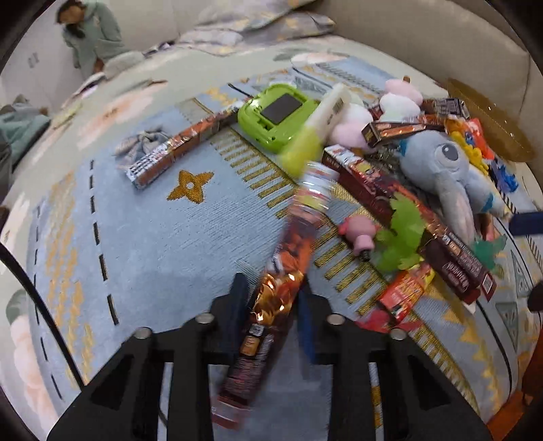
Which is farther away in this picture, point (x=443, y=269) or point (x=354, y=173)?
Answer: point (x=354, y=173)
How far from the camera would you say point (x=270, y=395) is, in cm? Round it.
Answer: approximately 9 centimeters
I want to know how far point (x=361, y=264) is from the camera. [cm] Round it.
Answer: approximately 13 centimeters
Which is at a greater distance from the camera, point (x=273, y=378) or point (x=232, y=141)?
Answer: point (x=232, y=141)
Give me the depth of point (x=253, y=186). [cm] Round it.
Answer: approximately 16 centimeters
